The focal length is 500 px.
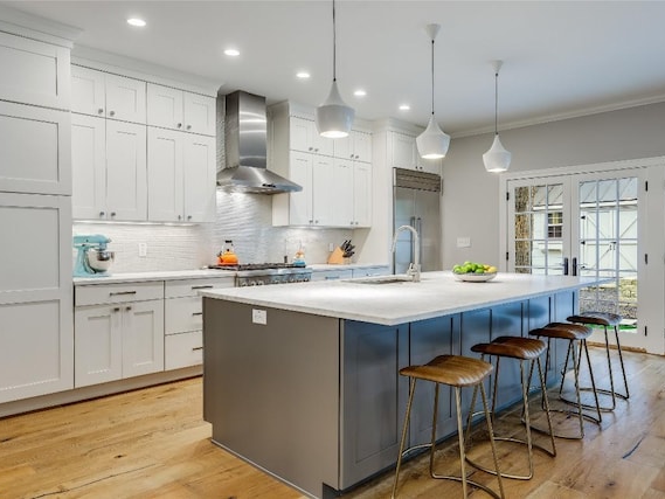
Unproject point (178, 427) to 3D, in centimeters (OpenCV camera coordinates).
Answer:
(-96, 111, 310)

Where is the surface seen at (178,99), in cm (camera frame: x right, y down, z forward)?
(-137, -133, 443)

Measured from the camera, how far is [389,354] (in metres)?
2.36

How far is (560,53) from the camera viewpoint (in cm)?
391

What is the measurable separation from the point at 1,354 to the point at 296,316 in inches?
86.9

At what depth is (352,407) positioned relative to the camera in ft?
7.09

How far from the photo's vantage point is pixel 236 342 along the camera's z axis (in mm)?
2652

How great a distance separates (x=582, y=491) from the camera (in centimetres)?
225

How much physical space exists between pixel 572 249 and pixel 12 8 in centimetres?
562

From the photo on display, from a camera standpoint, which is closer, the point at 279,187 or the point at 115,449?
the point at 115,449

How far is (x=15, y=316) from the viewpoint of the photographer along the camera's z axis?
10.8 ft

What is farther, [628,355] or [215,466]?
[628,355]

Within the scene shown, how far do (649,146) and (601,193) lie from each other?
654 mm

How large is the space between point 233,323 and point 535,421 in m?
2.03

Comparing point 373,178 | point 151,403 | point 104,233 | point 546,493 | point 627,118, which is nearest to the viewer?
point 546,493

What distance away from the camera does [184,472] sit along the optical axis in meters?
2.48

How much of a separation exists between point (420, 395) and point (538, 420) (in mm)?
1108

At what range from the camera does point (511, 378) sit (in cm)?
339

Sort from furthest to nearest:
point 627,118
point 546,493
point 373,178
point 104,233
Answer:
point 373,178 → point 627,118 → point 104,233 → point 546,493

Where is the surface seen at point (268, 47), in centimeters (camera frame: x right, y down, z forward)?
(-50, -157, 385)

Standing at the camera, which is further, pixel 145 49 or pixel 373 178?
pixel 373 178

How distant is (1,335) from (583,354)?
492 centimetres

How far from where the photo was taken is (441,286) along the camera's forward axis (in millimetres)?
3191
